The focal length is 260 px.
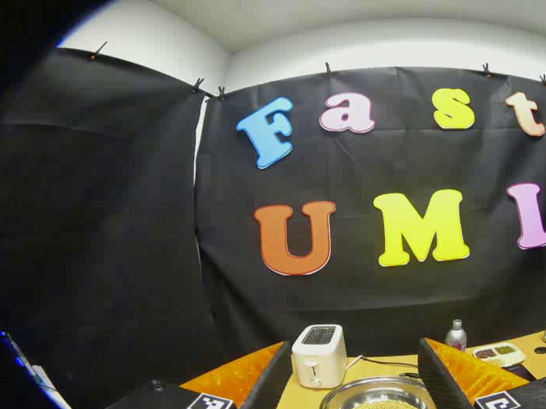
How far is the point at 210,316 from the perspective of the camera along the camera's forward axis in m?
0.935

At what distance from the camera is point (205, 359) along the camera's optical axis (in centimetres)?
81.0

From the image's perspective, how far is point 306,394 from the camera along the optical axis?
1.579 ft

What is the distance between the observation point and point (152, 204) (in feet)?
2.978

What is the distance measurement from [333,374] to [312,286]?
406mm

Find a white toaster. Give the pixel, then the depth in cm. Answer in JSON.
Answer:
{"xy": [319, 355], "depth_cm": 50.2}

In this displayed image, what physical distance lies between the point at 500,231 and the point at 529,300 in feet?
1.100

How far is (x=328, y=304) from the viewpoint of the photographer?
832 mm

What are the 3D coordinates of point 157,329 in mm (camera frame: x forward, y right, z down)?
(734, -458, 457)

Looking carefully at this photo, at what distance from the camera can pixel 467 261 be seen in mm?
667

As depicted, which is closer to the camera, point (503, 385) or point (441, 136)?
point (503, 385)

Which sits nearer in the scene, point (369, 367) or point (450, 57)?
point (369, 367)

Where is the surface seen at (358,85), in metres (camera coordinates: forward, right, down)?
(1.005, 0.338, -0.638)

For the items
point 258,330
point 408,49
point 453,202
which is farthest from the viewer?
point 408,49

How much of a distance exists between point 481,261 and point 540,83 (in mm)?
1172

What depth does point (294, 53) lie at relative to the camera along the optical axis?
5.485ft

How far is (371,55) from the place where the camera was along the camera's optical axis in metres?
1.072

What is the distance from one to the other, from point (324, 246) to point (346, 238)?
0.086 meters
